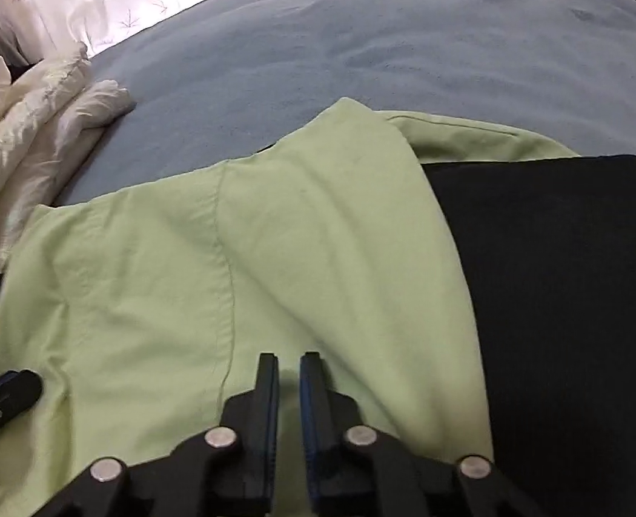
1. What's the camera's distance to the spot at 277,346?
12.3 cm
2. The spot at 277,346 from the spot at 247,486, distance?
6.2 cm
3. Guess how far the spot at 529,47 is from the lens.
24.6 cm
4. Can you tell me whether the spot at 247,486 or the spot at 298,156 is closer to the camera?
the spot at 247,486
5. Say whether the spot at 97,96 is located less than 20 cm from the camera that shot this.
no
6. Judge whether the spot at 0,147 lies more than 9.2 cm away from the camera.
yes
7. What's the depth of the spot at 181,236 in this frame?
16.4 cm
